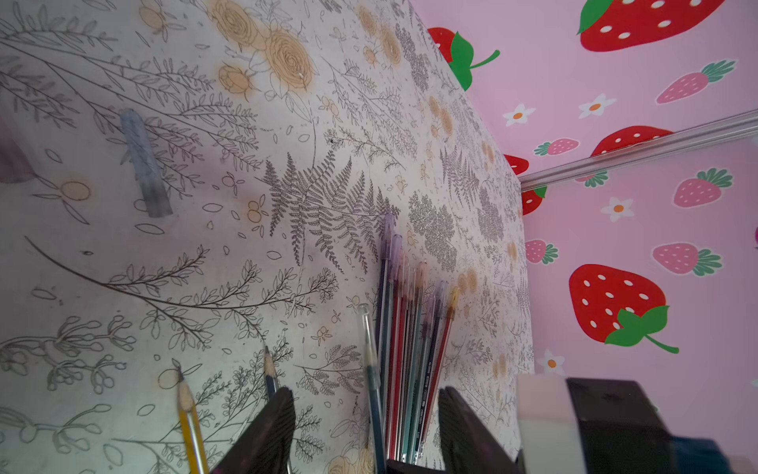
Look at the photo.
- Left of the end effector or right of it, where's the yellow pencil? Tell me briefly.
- The yellow pencil lies to the gripper's left.
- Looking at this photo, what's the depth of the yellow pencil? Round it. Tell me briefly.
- The camera sees the yellow pencil at a depth of 13 cm.
